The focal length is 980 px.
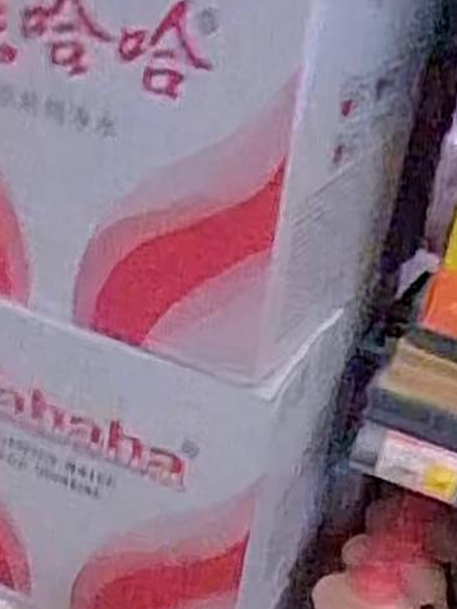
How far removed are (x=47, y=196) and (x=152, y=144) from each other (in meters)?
0.096

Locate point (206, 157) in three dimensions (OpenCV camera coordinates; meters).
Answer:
(-0.016, -0.101, 0.693)

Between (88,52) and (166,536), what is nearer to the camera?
(88,52)

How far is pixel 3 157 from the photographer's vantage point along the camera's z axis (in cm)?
74.9

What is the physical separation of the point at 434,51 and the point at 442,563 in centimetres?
50.8

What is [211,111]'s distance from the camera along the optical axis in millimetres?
681

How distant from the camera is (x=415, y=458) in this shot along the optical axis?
33.24 inches

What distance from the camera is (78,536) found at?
87.0 cm

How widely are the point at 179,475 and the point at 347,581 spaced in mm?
280

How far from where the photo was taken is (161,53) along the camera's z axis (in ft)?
2.156

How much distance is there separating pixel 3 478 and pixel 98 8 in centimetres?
41.3

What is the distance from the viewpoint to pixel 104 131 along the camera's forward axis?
70.2 cm

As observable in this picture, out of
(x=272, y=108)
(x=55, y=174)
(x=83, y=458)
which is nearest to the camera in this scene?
(x=272, y=108)

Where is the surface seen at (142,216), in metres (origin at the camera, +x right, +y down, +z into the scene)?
(-0.062, -0.063, 0.711)

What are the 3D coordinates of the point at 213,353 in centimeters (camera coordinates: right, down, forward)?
(-1.1, 3.8, 75.2)

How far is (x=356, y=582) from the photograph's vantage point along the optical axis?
974 millimetres

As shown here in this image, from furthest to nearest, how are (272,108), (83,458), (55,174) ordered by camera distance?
(83,458) > (55,174) > (272,108)

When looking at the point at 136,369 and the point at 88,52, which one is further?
the point at 136,369

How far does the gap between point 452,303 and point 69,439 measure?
13.36 inches

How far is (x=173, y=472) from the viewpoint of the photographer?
2.606 feet

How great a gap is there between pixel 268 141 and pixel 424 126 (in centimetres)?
43.3

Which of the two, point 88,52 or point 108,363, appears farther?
point 108,363

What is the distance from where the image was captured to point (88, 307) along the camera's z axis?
0.770 m
